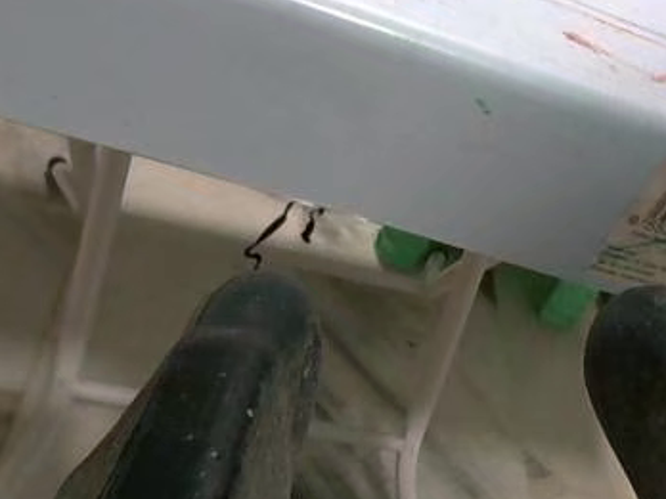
Prompt: Measured from the camera, is the spot at (347, 88) farther than the spot at (611, 406)? (Y/N)
Response: Y

Prompt: How far does the camera sit from the spot at (421, 471) (m)? Number only.
Response: 0.937

Prompt: Is it the spot at (307, 77) or the spot at (288, 295) that's closer to the camera?
Response: spot at (288, 295)

